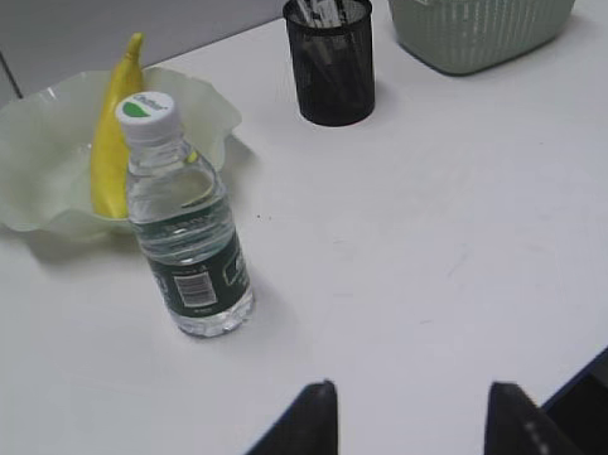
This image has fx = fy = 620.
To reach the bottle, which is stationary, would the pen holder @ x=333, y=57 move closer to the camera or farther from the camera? Closer.
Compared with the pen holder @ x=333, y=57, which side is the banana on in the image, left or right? Left.
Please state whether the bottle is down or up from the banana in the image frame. Down.
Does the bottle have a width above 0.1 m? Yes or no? No.
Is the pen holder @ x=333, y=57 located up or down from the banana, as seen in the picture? Up.
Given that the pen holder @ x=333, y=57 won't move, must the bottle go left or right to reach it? Right.
